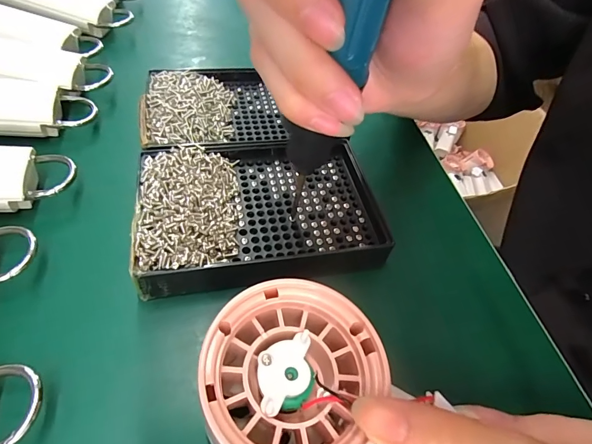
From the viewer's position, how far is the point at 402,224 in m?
0.252

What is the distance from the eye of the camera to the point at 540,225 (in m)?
0.290

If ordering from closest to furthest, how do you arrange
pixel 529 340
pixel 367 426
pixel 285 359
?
1. pixel 367 426
2. pixel 285 359
3. pixel 529 340

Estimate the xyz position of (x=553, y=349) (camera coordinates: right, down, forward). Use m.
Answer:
(0.134, 0.066, 0.197)

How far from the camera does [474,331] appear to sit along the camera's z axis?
0.200 meters

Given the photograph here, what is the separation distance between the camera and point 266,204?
0.217 metres

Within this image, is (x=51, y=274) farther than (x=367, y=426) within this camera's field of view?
Yes

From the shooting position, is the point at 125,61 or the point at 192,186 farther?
the point at 125,61

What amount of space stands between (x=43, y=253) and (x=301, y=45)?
0.175 m

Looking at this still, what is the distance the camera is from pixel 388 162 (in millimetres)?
269

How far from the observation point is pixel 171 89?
0.827 ft

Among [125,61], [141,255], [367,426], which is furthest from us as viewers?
[125,61]

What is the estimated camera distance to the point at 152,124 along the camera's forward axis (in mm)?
231

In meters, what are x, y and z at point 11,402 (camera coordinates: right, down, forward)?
(-0.122, 0.077, 0.150)

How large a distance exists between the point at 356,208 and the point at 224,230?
8.2 cm

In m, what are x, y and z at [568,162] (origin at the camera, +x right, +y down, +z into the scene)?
(0.189, -0.042, 0.264)

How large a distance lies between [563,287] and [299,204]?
0.196 m

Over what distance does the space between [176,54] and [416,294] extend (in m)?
0.292

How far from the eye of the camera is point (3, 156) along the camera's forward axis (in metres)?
0.205

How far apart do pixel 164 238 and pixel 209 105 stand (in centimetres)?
11.6

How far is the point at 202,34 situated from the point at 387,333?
325mm

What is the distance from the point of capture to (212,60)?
32.8cm

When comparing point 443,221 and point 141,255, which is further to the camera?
point 443,221
